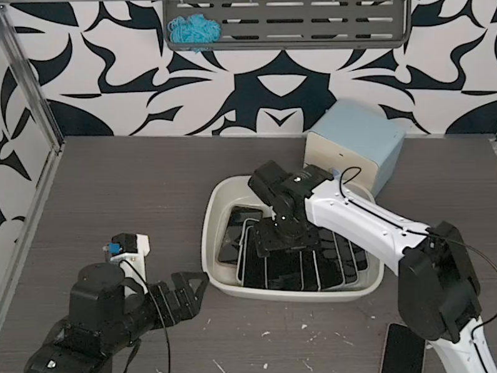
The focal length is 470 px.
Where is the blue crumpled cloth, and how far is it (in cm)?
(195, 32), 92.2 cm
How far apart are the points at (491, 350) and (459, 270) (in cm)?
13.5
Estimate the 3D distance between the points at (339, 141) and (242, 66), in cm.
29.6
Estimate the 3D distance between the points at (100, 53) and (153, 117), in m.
0.213
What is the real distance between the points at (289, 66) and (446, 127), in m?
0.466
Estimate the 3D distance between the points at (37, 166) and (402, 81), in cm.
94.4
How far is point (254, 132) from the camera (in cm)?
125.5
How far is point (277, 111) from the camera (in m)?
1.209
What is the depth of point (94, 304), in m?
0.554
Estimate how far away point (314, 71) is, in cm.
112.7
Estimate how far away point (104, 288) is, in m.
0.564
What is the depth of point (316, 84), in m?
1.144
